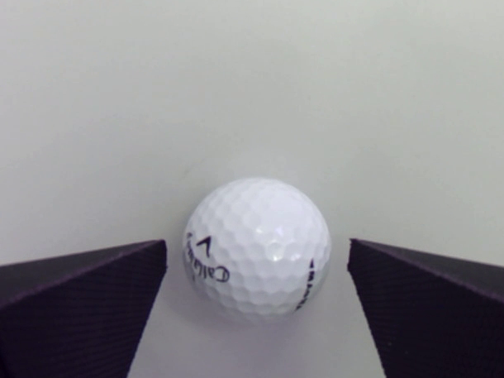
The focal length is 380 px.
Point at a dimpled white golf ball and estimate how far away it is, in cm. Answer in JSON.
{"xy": [258, 234], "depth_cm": 8.9}
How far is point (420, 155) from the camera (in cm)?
12.3
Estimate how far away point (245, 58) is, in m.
0.12
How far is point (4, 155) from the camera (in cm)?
12.8
